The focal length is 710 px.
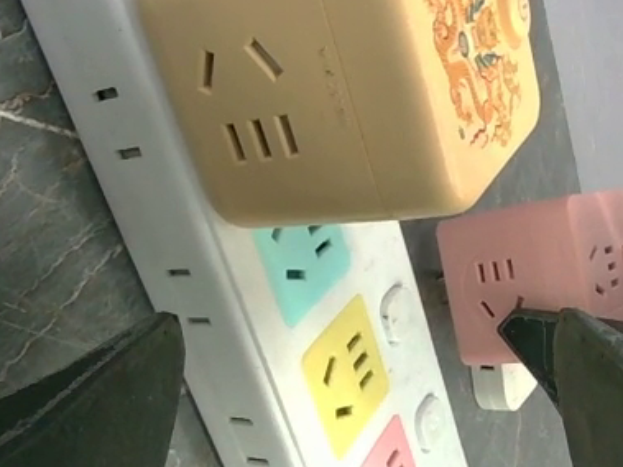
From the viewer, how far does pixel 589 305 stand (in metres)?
0.25

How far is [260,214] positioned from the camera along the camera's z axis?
14.5 cm

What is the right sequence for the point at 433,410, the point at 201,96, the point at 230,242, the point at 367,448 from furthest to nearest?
the point at 433,410 > the point at 367,448 > the point at 230,242 > the point at 201,96

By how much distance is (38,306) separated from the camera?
15.4 cm

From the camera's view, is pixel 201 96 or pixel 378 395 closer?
pixel 201 96

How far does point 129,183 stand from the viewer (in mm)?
159

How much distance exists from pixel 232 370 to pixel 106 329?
3.0 centimetres

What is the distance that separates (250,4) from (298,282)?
2.99 inches

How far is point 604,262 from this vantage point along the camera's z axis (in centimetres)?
25.5

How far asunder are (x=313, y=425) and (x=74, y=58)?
10.1cm

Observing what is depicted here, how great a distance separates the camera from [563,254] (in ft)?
0.83

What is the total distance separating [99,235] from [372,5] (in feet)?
0.29

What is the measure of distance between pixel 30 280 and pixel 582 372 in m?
0.11

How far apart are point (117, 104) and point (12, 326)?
0.05 m

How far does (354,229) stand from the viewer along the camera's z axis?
19.9 cm

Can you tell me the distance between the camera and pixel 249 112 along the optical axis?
0.435ft

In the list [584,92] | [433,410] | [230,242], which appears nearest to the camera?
[230,242]

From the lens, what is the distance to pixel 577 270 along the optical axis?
0.817ft

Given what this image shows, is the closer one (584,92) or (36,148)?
(36,148)

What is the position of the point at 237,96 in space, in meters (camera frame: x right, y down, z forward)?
(-0.013, -0.025, 0.132)

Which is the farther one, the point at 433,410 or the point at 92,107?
the point at 433,410

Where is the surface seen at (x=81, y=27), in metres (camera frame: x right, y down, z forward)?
(-0.045, -0.041, 0.144)

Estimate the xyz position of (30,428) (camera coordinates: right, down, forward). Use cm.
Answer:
(-3.4, 2.4, 8.9)
